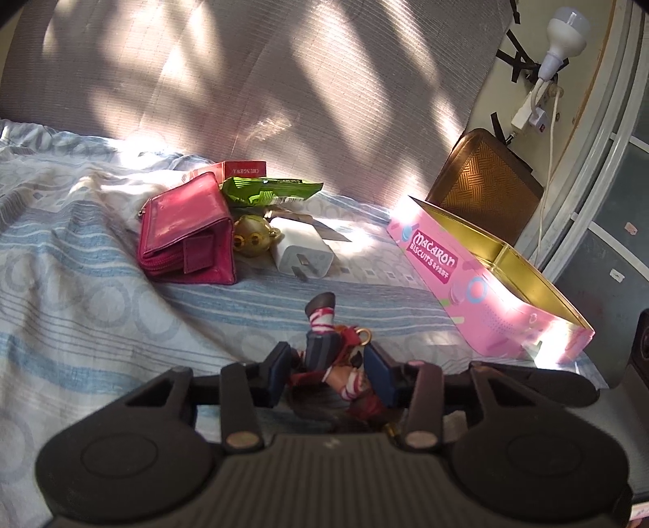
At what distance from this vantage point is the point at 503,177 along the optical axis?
53.9cm

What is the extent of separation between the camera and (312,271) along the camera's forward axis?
0.881 feet

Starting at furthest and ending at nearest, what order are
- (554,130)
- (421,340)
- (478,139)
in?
(554,130), (478,139), (421,340)

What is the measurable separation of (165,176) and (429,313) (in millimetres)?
343

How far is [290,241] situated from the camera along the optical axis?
0.251m

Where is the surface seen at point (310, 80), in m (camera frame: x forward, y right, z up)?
(0.355, -0.029, 0.276)

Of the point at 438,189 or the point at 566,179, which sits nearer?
the point at 438,189

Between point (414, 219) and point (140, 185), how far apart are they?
372mm

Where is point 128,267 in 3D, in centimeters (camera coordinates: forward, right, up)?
(15.6, -12.6, 0.7)

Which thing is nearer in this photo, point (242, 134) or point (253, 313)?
point (253, 313)

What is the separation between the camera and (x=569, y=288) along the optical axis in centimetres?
59.1

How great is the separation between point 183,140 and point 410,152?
1.190 feet

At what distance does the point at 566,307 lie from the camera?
435mm

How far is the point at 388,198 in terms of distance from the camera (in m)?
0.518

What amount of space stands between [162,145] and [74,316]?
320 millimetres

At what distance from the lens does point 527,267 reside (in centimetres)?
54.0

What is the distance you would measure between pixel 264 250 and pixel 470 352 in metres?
0.221

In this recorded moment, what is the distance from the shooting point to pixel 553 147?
57.2 cm

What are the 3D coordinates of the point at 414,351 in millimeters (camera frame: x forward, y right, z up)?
(240, 69, -60)

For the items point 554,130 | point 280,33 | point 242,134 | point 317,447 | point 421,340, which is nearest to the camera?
point 317,447

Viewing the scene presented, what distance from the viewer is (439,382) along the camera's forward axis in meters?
0.085

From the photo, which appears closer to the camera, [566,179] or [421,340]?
[421,340]

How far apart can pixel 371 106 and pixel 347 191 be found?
5.80 inches
